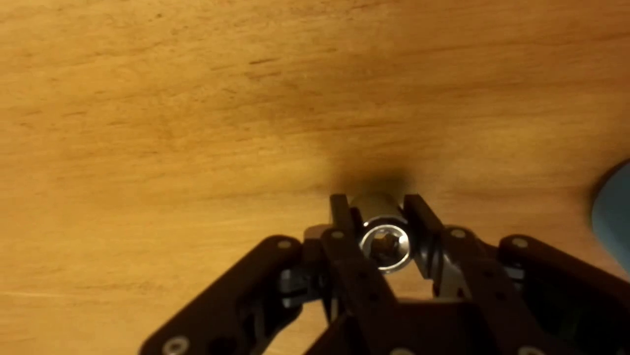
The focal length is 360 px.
So which is further, the point at (304, 274) or the point at (150, 220)?
The point at (150, 220).
How far off is the point at (446, 305) from whoever took this picture, in centimeters?
9.5 cm.
Tell me which of the point at (66, 305) and the point at (267, 248) is more distant from the lens.
The point at (66, 305).
From this vantage point, how far off is the point at (359, 45), in centimeters?
15.4 cm.
In this picture, how far from the camera is the point at (172, 39), in centimeters?
15.8 cm.
Estimate, in the real 3D scene, the distance from the point at (304, 274) to the point at (267, 248). [centimeters]
1.5 cm.
